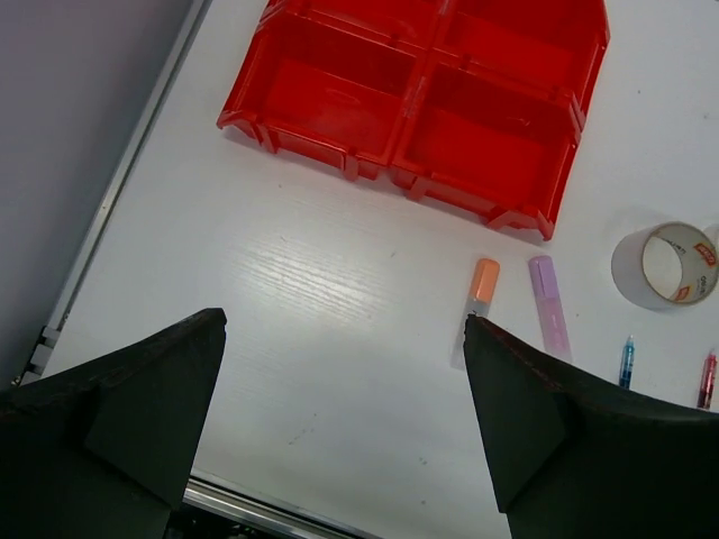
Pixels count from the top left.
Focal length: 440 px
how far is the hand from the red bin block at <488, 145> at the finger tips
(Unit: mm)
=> 397 millimeters
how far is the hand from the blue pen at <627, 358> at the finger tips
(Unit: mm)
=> 432 millimeters
